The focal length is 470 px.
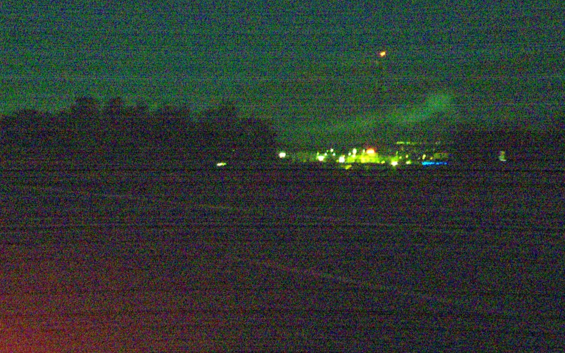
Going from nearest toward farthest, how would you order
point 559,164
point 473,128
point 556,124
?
point 559,164 < point 556,124 < point 473,128

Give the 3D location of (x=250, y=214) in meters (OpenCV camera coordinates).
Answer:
(-0.83, 0.91, 11.96)

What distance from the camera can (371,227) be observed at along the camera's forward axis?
9704 millimetres

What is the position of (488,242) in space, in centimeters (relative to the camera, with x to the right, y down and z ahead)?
(333, 104, 800)

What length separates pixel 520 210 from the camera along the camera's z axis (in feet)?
31.7

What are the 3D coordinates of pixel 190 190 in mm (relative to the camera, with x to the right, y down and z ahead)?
(-3092, 449, 15802)

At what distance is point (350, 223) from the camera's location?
1032 centimetres

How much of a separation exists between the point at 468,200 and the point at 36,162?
74.3 metres

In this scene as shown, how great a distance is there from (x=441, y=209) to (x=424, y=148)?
3459 cm

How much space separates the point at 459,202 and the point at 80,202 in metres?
11.4

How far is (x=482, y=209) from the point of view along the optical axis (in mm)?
10084

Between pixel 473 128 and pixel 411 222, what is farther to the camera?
pixel 473 128

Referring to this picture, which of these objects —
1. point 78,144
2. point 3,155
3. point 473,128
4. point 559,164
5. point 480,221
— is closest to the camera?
point 480,221

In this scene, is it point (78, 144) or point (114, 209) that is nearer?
point (114, 209)

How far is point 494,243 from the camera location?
7897 mm

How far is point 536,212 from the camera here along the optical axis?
9.49 m

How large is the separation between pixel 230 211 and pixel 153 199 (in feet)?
15.9

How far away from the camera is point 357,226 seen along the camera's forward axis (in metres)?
9.83

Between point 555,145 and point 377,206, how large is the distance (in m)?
23.6

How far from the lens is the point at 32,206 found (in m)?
14.1

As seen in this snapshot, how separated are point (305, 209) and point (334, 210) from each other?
2.93 feet

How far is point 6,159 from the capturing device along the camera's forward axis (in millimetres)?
76476

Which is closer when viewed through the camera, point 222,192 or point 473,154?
point 222,192
